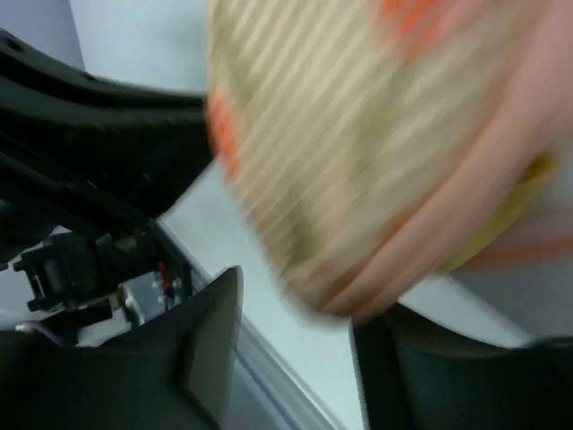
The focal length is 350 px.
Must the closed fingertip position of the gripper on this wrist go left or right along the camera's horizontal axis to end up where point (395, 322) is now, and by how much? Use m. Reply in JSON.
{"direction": "right", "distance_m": 0.027}

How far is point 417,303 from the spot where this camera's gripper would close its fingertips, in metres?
0.07

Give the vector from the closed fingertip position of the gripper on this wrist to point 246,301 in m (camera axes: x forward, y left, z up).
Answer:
(0.185, 0.043, -0.059)

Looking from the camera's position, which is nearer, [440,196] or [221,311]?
[440,196]

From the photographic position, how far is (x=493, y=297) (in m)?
0.14

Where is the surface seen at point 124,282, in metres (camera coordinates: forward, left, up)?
(0.439, 0.212, -0.078)

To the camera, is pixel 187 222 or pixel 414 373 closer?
pixel 414 373

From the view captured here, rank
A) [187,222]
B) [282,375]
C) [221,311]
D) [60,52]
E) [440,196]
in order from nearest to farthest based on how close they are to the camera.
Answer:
1. [440,196]
2. [221,311]
3. [282,375]
4. [187,222]
5. [60,52]

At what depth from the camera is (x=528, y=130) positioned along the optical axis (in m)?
0.07

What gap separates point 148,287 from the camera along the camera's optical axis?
46.1 cm

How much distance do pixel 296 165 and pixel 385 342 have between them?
0.05 meters

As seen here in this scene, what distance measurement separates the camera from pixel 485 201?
0.250ft

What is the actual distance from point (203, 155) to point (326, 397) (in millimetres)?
203

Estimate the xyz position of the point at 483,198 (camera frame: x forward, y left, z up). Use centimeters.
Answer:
(7.6, -4.1, 0.5)

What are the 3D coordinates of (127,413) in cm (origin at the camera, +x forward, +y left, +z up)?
(5.6, 2.7, -3.1)

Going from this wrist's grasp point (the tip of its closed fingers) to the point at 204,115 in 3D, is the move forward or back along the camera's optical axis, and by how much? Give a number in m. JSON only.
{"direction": "forward", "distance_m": 0.035}

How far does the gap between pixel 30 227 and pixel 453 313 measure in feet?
0.69

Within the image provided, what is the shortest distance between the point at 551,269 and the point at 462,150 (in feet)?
0.24

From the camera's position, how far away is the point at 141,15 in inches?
12.33

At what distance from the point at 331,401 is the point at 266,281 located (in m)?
0.10

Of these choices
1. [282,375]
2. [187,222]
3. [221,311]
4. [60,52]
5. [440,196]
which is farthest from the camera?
[60,52]

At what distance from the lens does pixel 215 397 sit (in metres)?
0.10

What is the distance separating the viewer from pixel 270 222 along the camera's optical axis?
11.0cm

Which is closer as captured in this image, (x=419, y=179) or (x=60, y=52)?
(x=419, y=179)

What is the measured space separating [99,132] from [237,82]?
87 millimetres

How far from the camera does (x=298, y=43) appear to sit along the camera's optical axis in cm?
9.2

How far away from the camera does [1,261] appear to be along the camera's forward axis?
0.623 ft
